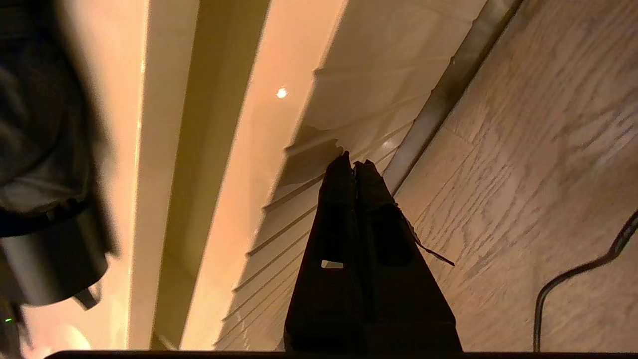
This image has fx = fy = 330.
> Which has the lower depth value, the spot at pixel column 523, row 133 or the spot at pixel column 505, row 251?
spot at pixel column 523, row 133
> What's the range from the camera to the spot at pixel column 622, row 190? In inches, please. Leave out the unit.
14.9
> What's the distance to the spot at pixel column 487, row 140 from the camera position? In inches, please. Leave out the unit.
17.1
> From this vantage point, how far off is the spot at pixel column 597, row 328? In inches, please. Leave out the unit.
17.5
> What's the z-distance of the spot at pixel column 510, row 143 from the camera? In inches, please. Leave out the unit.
16.6
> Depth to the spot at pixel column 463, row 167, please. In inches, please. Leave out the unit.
18.2
